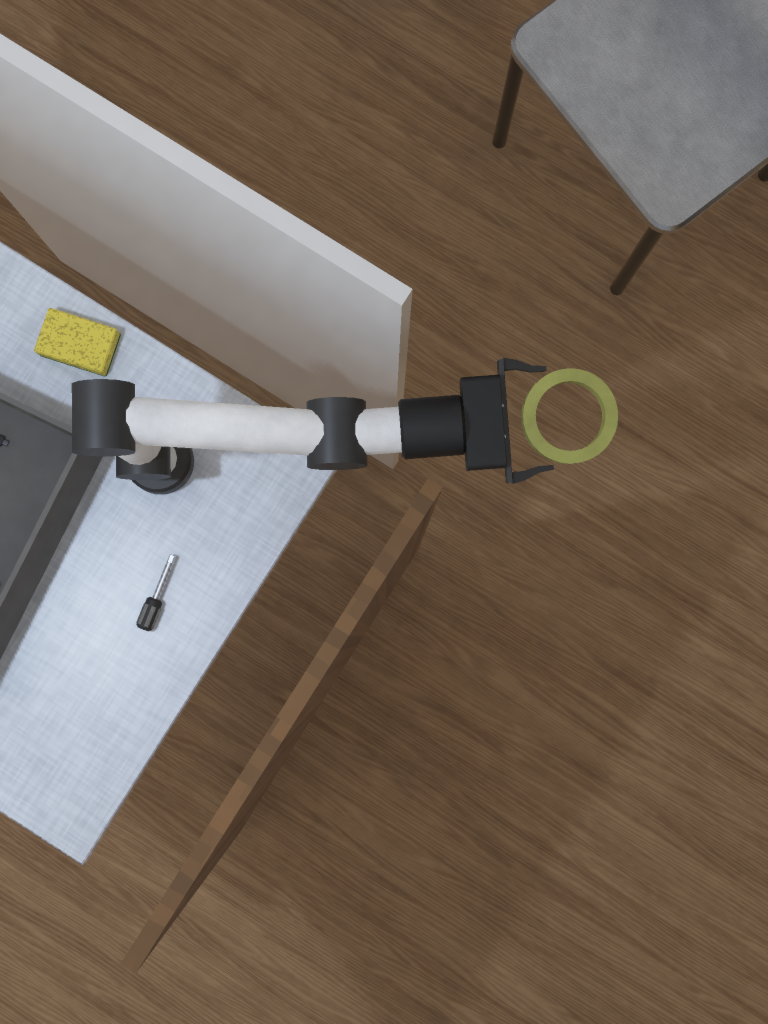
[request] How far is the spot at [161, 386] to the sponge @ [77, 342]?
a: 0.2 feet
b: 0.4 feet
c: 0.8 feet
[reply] b
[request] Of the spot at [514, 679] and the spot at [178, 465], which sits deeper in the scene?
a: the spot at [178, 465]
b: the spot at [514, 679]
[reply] b
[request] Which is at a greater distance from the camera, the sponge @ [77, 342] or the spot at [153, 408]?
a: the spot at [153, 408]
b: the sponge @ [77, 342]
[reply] b
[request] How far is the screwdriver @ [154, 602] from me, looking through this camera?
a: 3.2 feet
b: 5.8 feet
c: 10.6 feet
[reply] b
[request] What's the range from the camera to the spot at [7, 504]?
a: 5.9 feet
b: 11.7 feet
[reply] a
